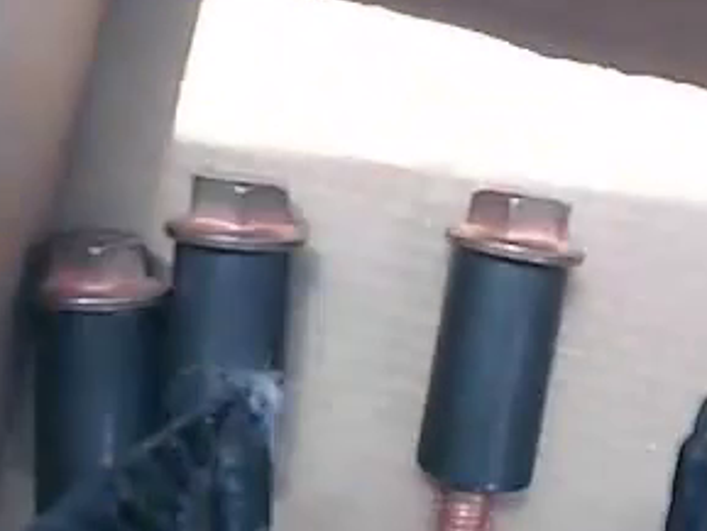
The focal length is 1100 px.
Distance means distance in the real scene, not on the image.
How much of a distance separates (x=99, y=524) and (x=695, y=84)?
11.8 centimetres

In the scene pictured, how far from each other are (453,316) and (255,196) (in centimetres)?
3.4

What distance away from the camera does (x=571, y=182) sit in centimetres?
17.6

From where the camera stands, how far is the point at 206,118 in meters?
0.171

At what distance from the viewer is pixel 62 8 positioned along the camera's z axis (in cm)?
14.2

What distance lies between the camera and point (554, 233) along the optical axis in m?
0.160

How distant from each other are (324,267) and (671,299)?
5.7cm

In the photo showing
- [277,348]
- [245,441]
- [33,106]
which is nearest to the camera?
[245,441]

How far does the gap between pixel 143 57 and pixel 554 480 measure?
9.5 cm

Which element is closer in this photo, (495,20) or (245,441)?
(245,441)

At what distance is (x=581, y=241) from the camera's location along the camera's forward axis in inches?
6.98

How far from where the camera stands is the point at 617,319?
0.588 feet

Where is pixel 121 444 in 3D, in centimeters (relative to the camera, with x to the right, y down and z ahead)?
(-3.4, 2.6, 16.2)

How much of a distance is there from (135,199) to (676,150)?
8.6 cm

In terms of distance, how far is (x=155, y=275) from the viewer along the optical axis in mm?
163

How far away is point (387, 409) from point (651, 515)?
4.7 centimetres

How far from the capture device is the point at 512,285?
0.159m

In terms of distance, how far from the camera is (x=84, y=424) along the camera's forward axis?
159 millimetres

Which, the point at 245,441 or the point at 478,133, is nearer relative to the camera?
the point at 245,441

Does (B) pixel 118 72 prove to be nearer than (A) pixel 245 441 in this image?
No

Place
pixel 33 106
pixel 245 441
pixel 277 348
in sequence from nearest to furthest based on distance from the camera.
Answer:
1. pixel 245 441
2. pixel 33 106
3. pixel 277 348

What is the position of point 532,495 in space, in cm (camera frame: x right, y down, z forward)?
(2.9, 3.8, 18.3)

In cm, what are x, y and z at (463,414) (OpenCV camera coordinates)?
(1.6, 2.2, 16.4)
